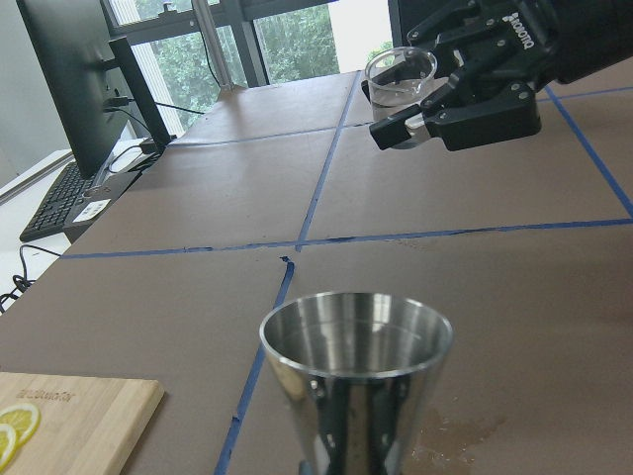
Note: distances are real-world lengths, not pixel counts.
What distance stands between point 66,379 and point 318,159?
532 mm

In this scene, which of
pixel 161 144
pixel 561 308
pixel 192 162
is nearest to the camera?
pixel 561 308

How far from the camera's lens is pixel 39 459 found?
394mm

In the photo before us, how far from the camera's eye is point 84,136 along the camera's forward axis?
88.7 centimetres

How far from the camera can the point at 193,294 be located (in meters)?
0.579

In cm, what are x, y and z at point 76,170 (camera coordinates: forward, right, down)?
(132.1, -69.1, -19.9)

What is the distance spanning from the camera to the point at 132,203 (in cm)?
84.8

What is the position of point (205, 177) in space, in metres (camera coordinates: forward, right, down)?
(0.873, -0.212, -0.118)

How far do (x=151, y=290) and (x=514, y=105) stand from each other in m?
0.496

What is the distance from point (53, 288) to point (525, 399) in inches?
24.39

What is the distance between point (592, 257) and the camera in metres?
0.483

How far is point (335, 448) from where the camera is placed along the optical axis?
0.209m

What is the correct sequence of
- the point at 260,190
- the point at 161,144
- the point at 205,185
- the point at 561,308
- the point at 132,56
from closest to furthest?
the point at 561,308
the point at 260,190
the point at 205,185
the point at 132,56
the point at 161,144

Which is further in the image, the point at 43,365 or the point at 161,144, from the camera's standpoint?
the point at 161,144

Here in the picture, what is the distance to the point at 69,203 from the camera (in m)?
1.126

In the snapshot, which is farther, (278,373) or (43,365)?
(43,365)

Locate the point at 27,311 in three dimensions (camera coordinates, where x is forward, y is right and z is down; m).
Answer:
(0.624, -0.394, 0.097)

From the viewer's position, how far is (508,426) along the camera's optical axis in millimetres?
352

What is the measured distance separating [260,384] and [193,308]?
6.34 inches

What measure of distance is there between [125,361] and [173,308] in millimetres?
85

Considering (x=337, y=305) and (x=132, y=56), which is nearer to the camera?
(x=337, y=305)

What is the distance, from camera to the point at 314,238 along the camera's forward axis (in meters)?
0.624

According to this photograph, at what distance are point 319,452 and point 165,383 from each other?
297 mm
